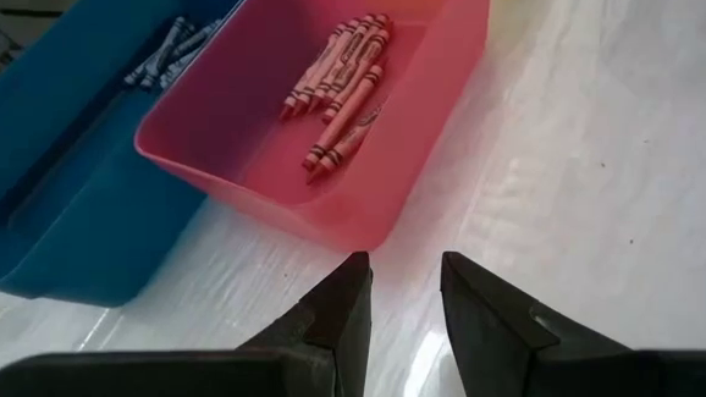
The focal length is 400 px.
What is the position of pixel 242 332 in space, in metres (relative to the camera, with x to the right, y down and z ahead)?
(-0.055, 0.067, 0.198)

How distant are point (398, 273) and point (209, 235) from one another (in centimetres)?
12.0

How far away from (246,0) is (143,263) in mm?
160

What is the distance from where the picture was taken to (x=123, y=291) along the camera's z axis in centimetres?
22.0

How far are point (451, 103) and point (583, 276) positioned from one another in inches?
4.39

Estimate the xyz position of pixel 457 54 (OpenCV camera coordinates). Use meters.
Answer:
(0.053, -0.073, 0.198)

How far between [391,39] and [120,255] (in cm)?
21.3

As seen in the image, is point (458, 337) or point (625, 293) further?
point (625, 293)

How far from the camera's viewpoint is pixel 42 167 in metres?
0.341

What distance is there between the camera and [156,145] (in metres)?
0.201

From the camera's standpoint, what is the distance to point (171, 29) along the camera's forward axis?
360mm

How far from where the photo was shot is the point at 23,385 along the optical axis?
0.038 m

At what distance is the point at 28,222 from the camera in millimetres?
314

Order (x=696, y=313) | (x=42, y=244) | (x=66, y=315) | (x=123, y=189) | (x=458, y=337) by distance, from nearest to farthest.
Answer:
(x=458, y=337), (x=696, y=313), (x=42, y=244), (x=123, y=189), (x=66, y=315)

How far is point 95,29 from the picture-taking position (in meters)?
0.349

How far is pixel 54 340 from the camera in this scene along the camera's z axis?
0.235 metres

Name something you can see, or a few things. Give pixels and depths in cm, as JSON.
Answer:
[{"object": "red tray", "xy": [231, 163], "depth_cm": 25.0}]

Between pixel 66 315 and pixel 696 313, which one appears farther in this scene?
pixel 66 315
